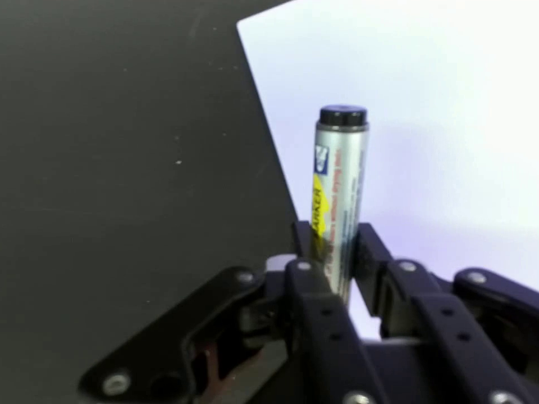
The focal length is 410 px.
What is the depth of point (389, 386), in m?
0.083
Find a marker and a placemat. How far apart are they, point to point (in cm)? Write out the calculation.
Marker: at (339, 179), depth ≈ 14.5 cm
Placemat: at (482, 112), depth ≈ 20.6 cm
Gap in the image plane ≈ 9.1 cm
Depth gap = 20.6 - 14.5 = 6.1 cm
Total distance = sqrt(gap in the image plane^2 + depth gap^2) = sqrt(9.1^2 + 6.1^2) = 11.0 cm
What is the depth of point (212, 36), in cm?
19.0
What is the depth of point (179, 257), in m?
0.245
